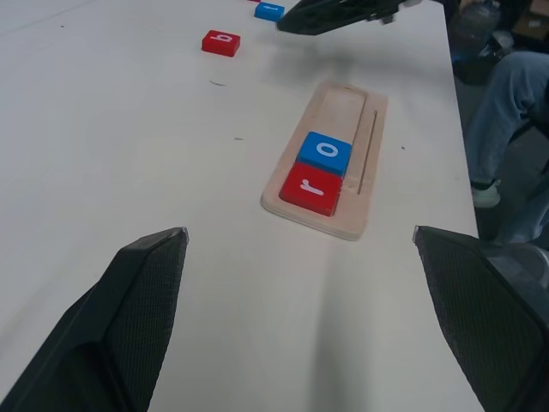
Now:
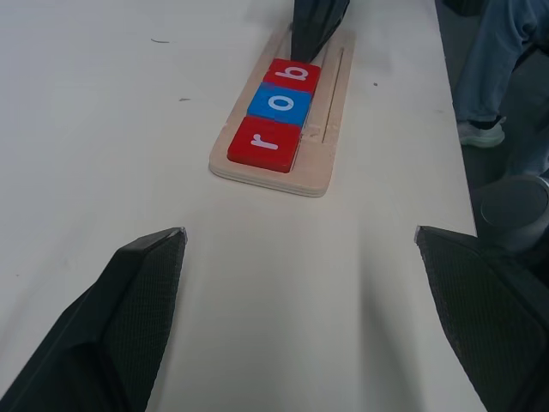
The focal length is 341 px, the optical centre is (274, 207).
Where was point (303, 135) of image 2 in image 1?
[343, 185]
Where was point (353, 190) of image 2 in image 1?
[383, 239]
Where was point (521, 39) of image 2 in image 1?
[519, 111]
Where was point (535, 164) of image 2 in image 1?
[525, 230]
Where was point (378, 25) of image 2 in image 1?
[406, 93]
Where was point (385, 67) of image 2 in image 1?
[411, 132]
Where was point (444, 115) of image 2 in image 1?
[461, 182]
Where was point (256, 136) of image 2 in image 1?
[304, 181]
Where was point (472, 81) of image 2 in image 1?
[473, 144]
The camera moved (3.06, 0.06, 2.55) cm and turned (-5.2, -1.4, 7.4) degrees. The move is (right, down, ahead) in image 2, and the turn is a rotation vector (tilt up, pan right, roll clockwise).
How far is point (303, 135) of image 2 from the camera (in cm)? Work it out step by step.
Match in image 1: (343, 185)
Lens distortion: small
Corrected for the turn = (343, 185) rotated by (5.2, 1.4, -7.4) degrees = (347, 144)
Parallax in x = 347 - 303 = 44 px
Pixels from centre = 347 - 274 = 73 px
Depth = (focal length * move right - pixels from centre * move ahead) / parallax = (341 * 3.06 - 73 * 2.55) / 44 = (1043.46 - 186.15) / 44 = 857.31 / 44 = 19.5 cm
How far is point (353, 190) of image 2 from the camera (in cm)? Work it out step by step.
Match in image 1: (383, 239)
Lens distortion: small
Corrected for the turn = (383, 239) rotated by (5.2, 1.4, -7.4) degrees = (393, 193)
Parallax in x = 393 - 353 = 40 px
Pixels from centre = 393 - 274 = 119 px
Depth = (focal length * move right - pixels from centre * move ahead) / parallax = (341 * 3.06 - 119 * 2.55) / 40 = (1043.46 - 303.45) / 40 = 740.01 / 40 = 18.5 cm
